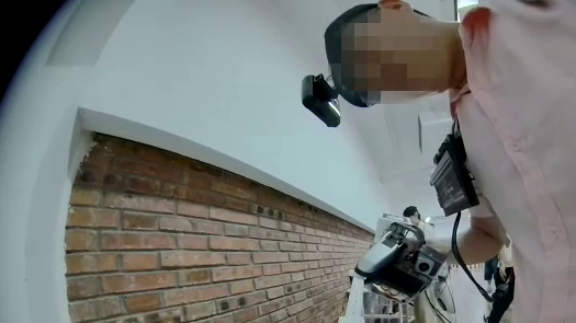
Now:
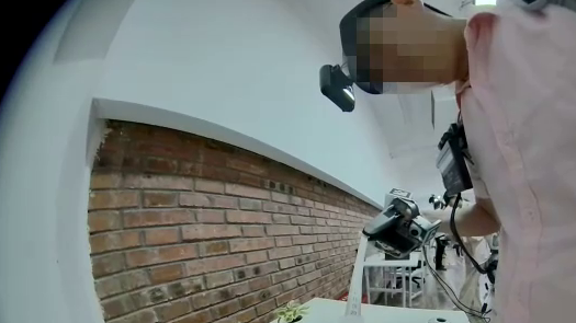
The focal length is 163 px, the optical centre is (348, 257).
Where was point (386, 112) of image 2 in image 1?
[374, 135]
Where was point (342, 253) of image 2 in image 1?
[335, 279]
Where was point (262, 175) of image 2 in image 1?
[250, 200]
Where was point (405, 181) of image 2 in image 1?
[395, 206]
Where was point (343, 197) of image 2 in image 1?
[335, 222]
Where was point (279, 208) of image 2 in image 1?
[267, 234]
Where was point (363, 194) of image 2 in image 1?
[355, 218]
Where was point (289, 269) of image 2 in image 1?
[277, 299]
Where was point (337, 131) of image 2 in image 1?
[327, 156]
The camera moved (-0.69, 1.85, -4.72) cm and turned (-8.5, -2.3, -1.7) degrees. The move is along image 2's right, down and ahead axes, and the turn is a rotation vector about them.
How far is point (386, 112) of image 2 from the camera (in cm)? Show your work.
Same point in image 1: (374, 135)
Lens distortion: too large to triangulate
Depth ≈ 216.0 cm
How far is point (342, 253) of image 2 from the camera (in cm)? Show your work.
Same point in image 1: (335, 279)
Lens distortion: small
Without the rotation = (335, 279) rotated by (8.5, 2.3, 1.7) degrees = (341, 254)
Disparity in x = 341 - 342 = -1 px, too small to triangulate
Depth ≈ 142.4 cm
